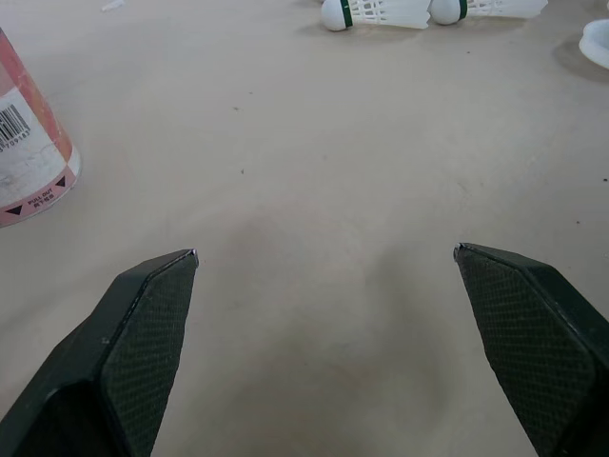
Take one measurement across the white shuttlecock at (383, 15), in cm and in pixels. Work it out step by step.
True span: about 8.1 cm
Edges: (322, 15), (428, 15)
Apparent span = 428 - 322 = 106 px
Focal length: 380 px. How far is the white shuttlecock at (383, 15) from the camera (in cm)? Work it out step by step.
Depth = focal length * true span / apparent span = 380 * 8.1 / 106 = 29.0 cm
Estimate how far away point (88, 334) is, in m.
0.06
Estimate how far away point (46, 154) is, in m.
0.17
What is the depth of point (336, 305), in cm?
12.9
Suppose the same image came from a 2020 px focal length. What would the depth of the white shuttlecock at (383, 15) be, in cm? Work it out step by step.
Depth = focal length * true span / apparent span = 2020 * 8.1 / 106 = 154.4 cm
